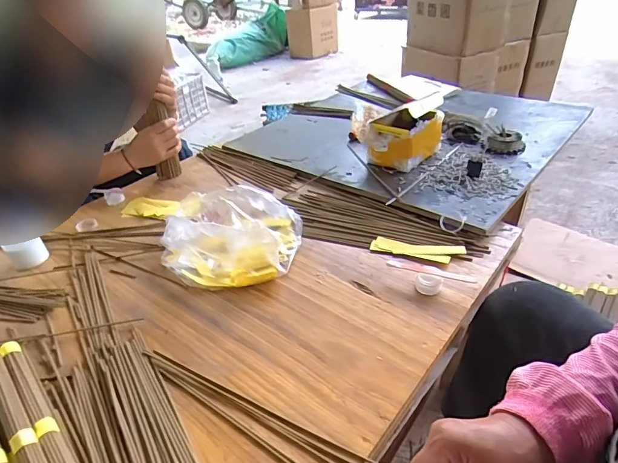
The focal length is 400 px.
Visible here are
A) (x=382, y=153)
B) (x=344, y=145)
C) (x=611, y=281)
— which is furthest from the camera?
(x=611, y=281)

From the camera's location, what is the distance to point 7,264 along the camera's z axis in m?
0.693

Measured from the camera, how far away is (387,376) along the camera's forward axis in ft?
1.499

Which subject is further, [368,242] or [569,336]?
[368,242]

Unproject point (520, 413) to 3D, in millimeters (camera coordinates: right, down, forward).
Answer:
(160, 138, 299)

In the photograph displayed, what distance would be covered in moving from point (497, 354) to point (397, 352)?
0.434 ft

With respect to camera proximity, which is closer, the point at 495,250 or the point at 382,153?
the point at 495,250

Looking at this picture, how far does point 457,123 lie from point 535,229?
0.581m

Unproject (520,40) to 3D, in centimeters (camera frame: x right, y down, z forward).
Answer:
(101.3, -91.6, 189.4)

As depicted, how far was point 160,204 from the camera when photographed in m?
0.819

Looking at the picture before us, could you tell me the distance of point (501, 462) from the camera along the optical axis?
0.273 metres

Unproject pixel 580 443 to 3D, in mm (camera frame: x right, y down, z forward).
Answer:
(193, 151, 282)

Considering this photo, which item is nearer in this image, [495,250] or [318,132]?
[495,250]

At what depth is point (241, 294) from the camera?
587mm

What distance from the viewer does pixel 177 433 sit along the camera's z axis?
1.369 ft

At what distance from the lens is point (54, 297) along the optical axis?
60.6 centimetres

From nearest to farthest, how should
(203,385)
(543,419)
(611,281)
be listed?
(543,419)
(203,385)
(611,281)

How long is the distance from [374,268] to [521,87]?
194.2 cm

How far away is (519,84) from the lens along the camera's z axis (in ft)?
6.667

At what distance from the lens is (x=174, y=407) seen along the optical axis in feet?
1.453

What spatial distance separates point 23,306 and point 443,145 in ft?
2.810

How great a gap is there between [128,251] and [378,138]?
20.71 inches

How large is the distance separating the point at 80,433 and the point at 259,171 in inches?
24.23
